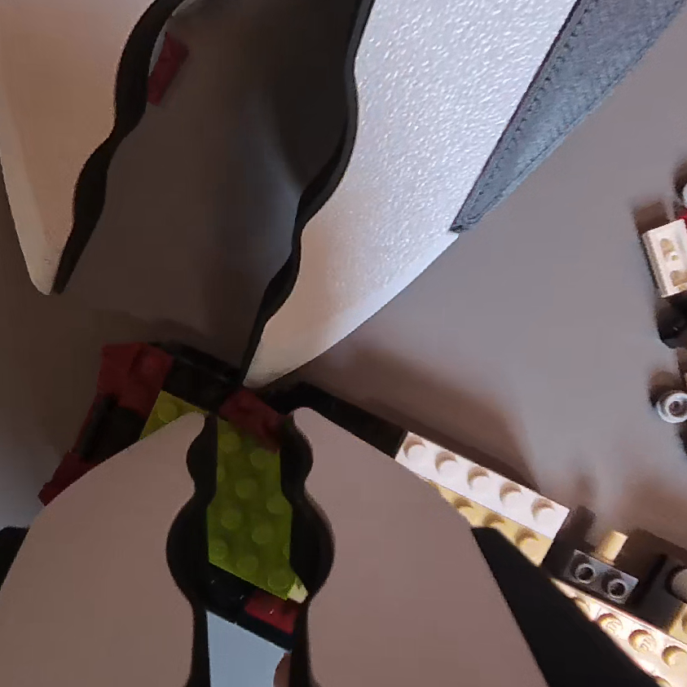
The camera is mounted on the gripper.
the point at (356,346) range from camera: 0.175 meters
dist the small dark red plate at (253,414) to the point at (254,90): 0.085 meters
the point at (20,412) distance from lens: 0.170 meters
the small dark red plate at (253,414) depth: 0.149 meters
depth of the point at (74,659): 0.065 meters
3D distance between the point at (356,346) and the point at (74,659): 0.119 meters
